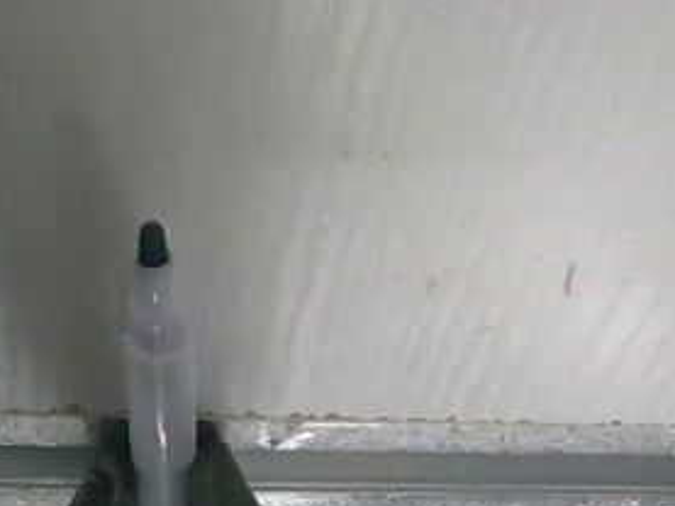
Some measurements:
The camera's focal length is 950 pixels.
From the lens, point [503, 378] is about 141mm away.
The depth of point [576, 329] is 137mm.
The distance from the camera to point [486, 110] is 113mm.
